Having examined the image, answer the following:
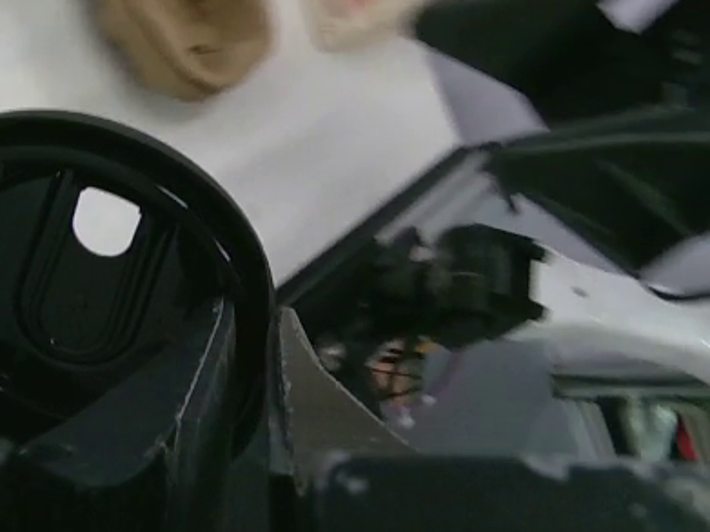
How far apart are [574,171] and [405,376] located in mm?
436

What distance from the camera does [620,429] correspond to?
1.040 meters

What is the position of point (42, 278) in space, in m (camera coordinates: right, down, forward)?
(-0.068, 0.003, 0.149)

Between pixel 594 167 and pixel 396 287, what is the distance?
353 mm

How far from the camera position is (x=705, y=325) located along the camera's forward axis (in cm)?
56.8

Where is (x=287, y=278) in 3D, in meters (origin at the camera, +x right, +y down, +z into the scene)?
(-0.054, 0.010, 0.562)

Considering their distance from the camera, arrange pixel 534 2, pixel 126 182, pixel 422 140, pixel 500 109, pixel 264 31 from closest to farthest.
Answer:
1. pixel 126 182
2. pixel 534 2
3. pixel 264 31
4. pixel 422 140
5. pixel 500 109

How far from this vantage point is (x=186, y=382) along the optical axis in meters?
0.097

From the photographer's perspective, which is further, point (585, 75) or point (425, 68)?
point (425, 68)

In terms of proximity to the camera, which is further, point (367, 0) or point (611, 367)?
point (611, 367)

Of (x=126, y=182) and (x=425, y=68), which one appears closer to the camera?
(x=126, y=182)

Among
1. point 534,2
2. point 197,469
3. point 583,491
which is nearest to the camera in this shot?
point 583,491

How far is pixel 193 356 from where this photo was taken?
0.107 m

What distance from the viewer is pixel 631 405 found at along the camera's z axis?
1.076 m

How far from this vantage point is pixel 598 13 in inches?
11.94

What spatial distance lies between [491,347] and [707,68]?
0.544 metres

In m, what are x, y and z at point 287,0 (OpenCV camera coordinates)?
(-0.058, -0.228, 0.603)

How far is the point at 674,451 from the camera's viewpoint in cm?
121.6

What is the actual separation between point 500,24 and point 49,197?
0.209 m

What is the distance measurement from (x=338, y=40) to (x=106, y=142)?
51.9cm

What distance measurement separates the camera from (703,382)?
0.607m

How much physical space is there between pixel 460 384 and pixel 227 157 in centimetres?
35.2

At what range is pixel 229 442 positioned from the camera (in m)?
0.122
